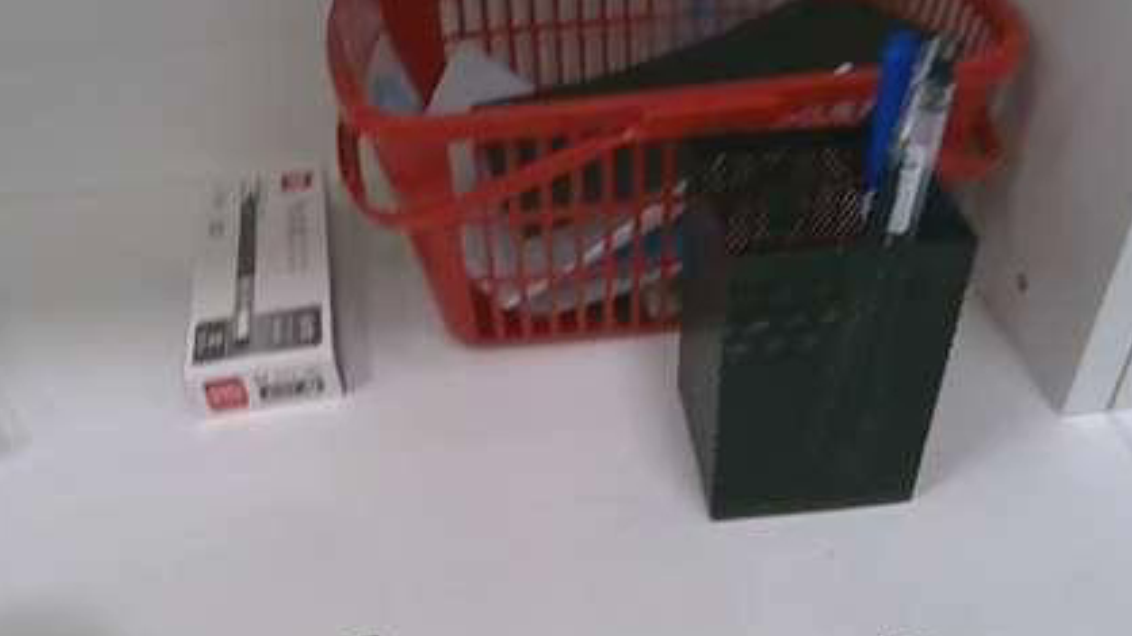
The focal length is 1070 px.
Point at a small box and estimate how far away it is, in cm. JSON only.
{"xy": [264, 290], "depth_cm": 43.5}
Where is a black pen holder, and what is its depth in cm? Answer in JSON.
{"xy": [827, 339], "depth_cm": 31.7}
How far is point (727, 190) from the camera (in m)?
0.34
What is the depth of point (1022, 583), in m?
0.34
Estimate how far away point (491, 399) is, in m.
0.42
